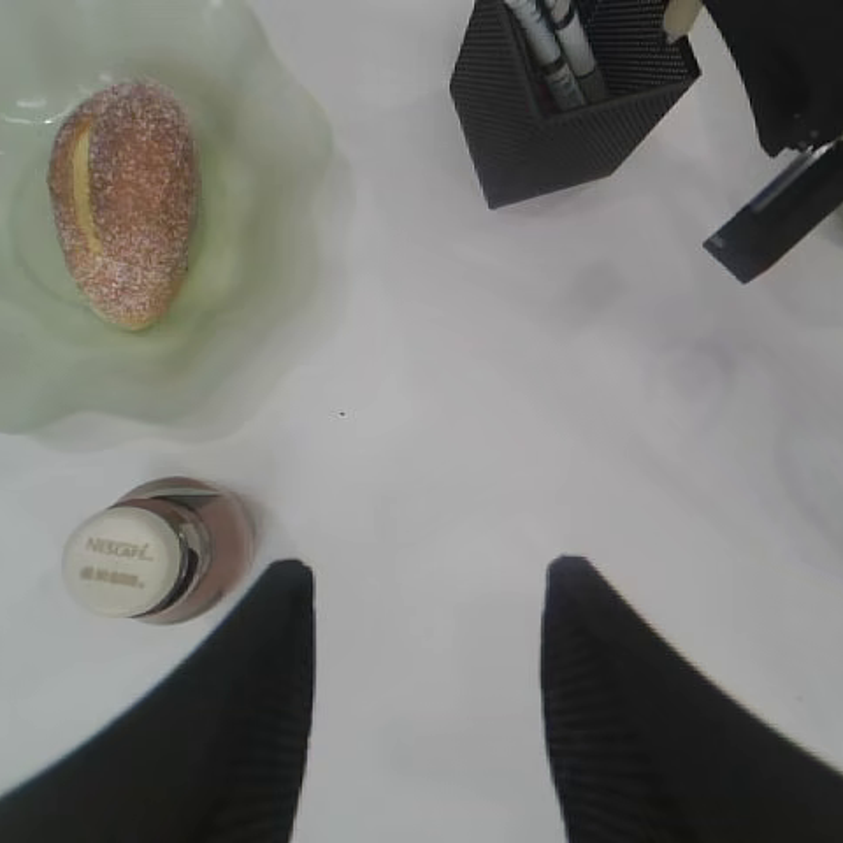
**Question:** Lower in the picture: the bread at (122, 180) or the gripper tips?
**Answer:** the gripper tips

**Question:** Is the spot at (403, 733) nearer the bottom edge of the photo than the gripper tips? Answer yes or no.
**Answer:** yes

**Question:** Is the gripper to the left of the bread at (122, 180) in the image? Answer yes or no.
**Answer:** no

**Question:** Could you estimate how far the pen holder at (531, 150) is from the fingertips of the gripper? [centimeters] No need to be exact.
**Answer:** 30 centimeters

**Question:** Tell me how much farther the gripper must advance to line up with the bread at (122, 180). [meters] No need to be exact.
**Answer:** 0.28 meters

